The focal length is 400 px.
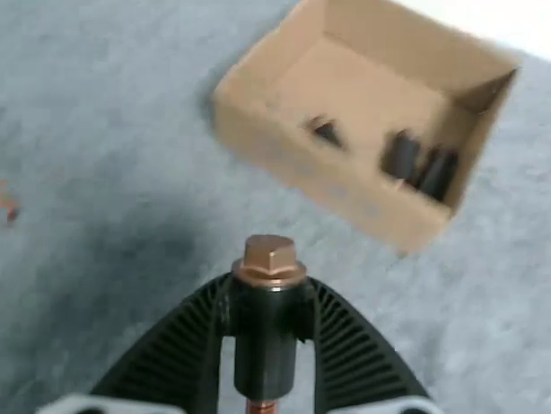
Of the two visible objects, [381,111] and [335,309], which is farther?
[381,111]

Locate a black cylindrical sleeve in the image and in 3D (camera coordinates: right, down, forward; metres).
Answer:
(264, 343), at (-0.003, 0.038, 0.114)

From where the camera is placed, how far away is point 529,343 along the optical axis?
0.23m

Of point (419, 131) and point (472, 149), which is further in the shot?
point (419, 131)

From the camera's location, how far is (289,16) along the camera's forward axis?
272mm

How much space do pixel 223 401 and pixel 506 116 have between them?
30.0cm

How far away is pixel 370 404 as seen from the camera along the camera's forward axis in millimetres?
79

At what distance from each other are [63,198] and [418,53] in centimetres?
27.4

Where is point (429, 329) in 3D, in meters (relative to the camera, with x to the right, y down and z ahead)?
(0.089, 0.071, 0.232)

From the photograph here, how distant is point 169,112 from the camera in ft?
0.96

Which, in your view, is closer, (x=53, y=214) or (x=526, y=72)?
(x=53, y=214)

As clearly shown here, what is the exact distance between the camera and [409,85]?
329 mm

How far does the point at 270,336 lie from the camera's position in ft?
0.37

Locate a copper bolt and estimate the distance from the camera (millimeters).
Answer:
(268, 256), 112 millimeters

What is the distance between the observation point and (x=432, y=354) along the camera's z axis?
0.23m

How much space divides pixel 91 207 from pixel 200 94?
0.11 metres

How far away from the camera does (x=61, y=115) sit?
0.28 metres

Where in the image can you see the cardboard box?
(289, 163)

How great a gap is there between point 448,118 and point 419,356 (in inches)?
7.35

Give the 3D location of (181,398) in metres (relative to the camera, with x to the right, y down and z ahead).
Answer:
(-0.018, 0.037, 0.080)
